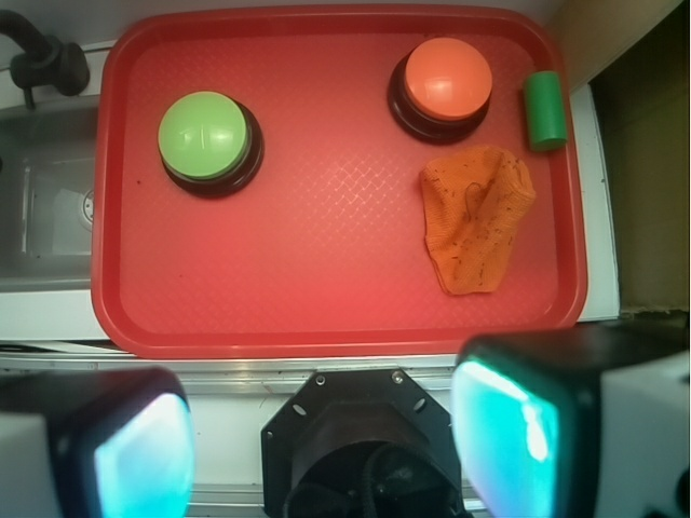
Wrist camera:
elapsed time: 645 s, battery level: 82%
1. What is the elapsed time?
645 s
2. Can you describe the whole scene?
A red tray with rounded corners holds two domed buttons, one light green and one orange, along with a green cylinder and a crumpled orange cloth. A grey sink with a dark tap is on the left, and dark gripper parts with glowing bluish faces are at the bottom of the view.
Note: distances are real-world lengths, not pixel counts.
3. I'm wondering how far the point at <174, 108> is from the point at <188, 105>.
1.2 centimeters
4. the depth at the point at <286, 212>?
31.3 centimeters
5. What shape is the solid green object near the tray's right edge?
A short cylinder
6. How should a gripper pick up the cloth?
Pinch a raised fold of the cloth gently from above and lift it slowly.
